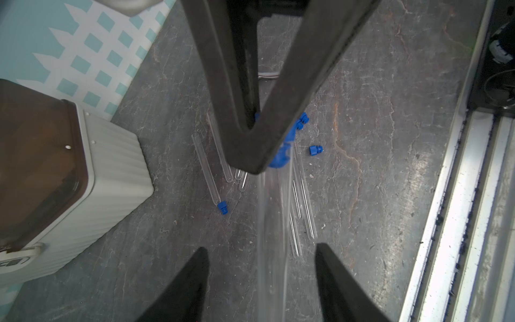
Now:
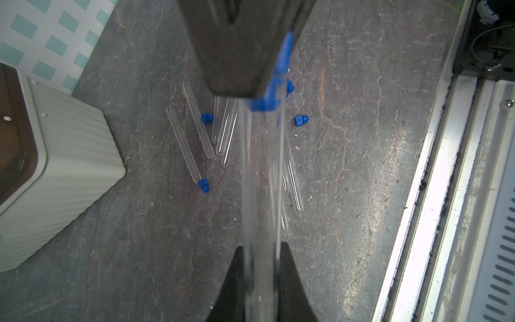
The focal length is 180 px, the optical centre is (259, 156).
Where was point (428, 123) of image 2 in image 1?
[443, 157]
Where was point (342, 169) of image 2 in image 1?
[356, 200]
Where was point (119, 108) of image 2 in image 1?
[150, 133]
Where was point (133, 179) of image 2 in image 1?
[160, 198]
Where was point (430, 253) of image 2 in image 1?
[450, 293]
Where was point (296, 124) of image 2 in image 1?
[310, 153]
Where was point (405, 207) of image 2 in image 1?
[421, 242]
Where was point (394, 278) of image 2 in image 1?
[411, 316]
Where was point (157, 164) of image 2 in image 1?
[181, 185]
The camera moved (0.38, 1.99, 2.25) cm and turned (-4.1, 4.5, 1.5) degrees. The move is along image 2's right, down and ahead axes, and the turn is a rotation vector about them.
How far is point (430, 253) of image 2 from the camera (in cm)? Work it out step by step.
In image 1: (450, 293)
Lens distortion: small, but non-square pixels can throw off triangulation
Depth by eye: about 22.5 cm
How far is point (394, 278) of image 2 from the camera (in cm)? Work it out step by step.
In image 1: (411, 316)
Lens distortion: small, but non-square pixels can throw off triangulation
Depth by eye: about 22.9 cm
